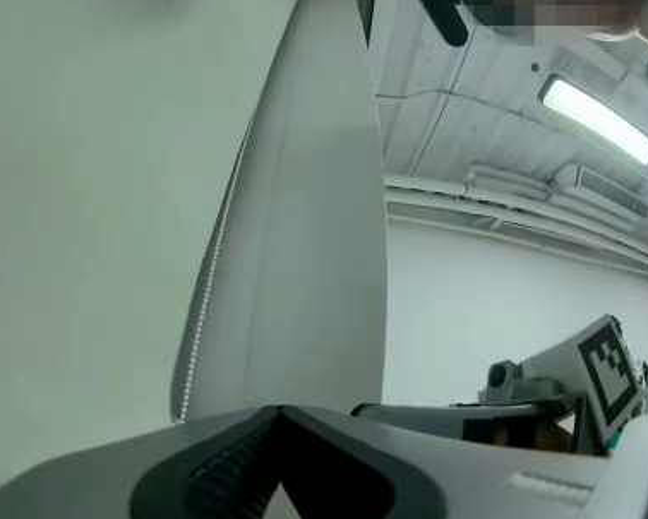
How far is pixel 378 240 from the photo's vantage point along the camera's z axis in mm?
334

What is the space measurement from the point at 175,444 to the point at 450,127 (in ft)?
7.40

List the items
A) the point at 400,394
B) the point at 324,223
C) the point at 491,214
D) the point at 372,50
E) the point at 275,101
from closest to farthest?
the point at 324,223 → the point at 275,101 → the point at 372,50 → the point at 400,394 → the point at 491,214

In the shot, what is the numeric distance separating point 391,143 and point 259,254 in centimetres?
202.3

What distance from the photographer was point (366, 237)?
0.34m

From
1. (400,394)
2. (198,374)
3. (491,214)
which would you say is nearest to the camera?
(198,374)

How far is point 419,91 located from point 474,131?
548 mm

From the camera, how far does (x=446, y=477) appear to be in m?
0.05

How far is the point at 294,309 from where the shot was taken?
0.947 feet

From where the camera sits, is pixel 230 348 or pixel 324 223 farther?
pixel 324 223

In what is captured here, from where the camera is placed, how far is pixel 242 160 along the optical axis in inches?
14.96

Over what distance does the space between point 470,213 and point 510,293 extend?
0.86m

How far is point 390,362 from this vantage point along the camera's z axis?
1841mm

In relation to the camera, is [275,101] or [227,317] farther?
[275,101]

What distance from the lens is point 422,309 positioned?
2.04 metres

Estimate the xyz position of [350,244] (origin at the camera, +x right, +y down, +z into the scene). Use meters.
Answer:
(0.034, -0.020, 0.329)

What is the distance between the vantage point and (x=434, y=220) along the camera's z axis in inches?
87.81

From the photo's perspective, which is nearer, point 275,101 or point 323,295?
point 323,295

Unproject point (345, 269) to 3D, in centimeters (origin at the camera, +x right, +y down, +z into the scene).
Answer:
(2.6, 1.2, 31.4)

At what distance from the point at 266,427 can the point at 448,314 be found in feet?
7.39

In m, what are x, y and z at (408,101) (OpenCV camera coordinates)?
(0.603, -1.083, 1.656)

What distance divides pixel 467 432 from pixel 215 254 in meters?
0.31

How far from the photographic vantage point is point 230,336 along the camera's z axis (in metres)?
0.27
